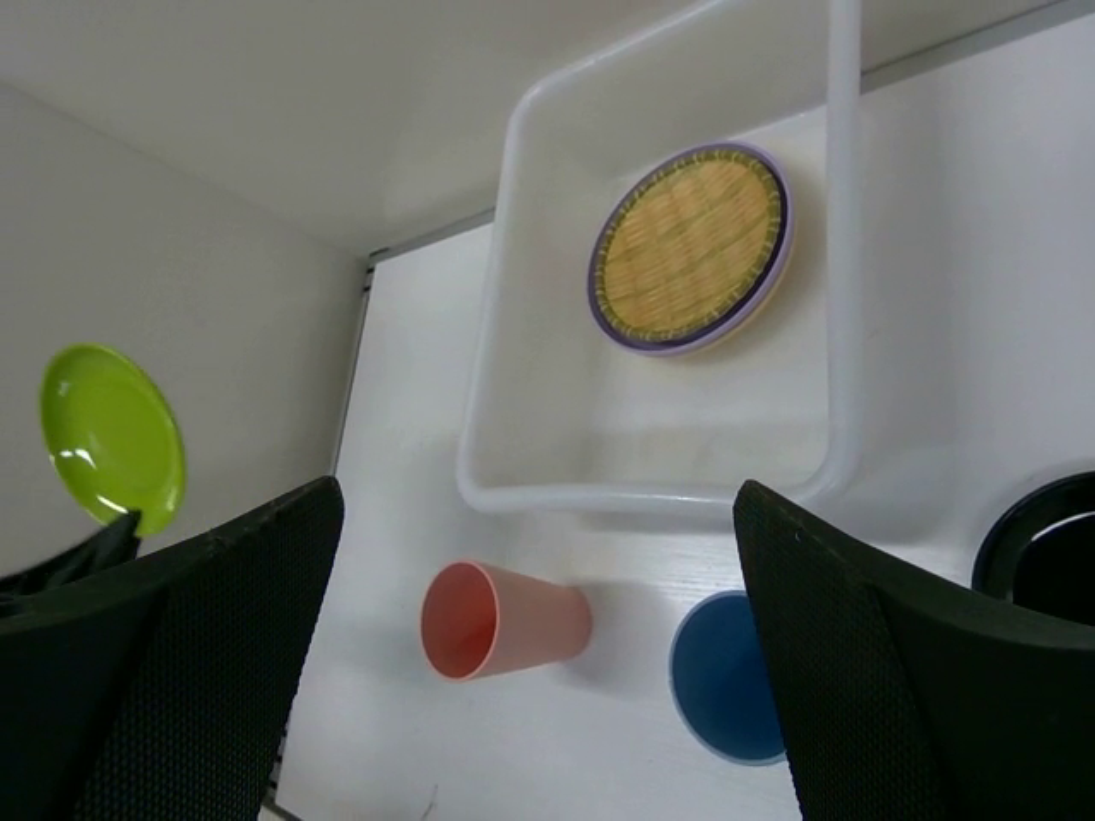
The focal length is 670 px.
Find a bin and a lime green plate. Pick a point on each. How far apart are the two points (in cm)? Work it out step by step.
Bin: at (485, 377), depth ≈ 55.6 cm
Lime green plate: at (112, 437), depth ≈ 51.2 cm
Difference in the image plane ≈ 28.7 cm
Depth difference = 55.6 − 51.2 = 4.4 cm
Distance = √(difference in the image plane² + depth difference²) = √(28.7² + 4.4²) = 29.0 cm
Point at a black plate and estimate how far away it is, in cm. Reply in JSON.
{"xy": [1044, 548], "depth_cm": 37.3}
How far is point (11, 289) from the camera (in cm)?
68.4
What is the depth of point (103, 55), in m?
0.638
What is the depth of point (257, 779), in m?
0.108
